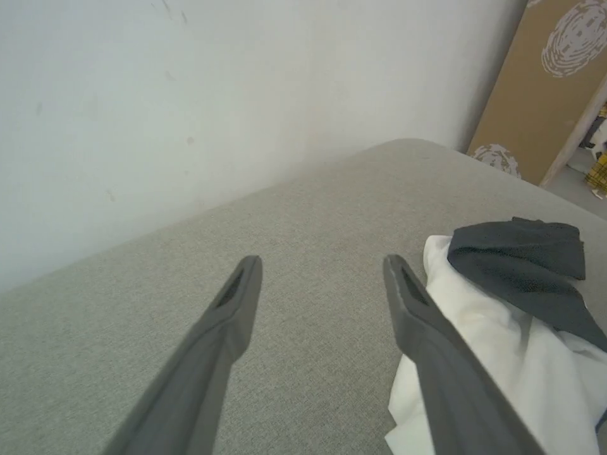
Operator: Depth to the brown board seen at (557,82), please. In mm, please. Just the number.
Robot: 668
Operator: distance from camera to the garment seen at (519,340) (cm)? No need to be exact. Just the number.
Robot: 24
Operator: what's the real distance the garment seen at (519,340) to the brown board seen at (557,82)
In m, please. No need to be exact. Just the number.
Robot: 0.75
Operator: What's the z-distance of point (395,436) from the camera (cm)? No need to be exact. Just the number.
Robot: 19
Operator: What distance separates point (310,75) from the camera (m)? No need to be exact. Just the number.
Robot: 0.50
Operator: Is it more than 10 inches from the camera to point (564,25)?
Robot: yes
